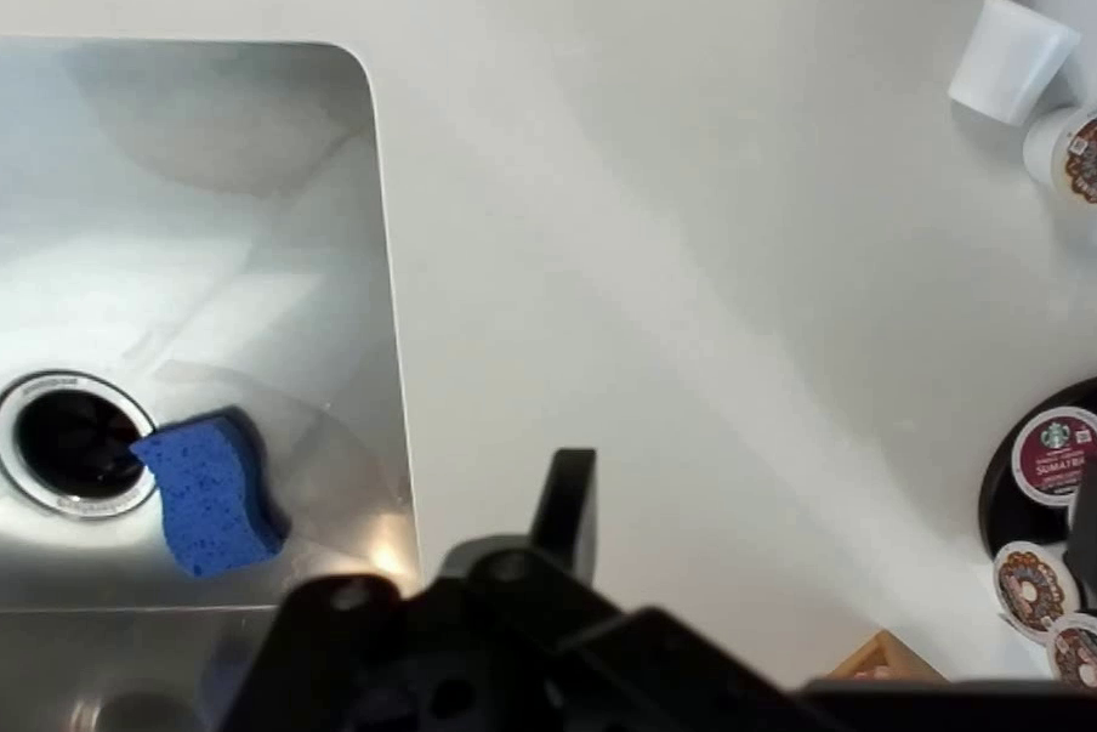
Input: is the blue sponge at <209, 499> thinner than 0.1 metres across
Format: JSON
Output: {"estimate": true}
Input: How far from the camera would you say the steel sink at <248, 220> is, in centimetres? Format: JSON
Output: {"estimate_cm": 44.3}
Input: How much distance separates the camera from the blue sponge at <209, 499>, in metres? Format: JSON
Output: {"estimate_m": 0.502}
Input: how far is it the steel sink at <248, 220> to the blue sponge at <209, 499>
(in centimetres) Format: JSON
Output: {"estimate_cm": 16.5}
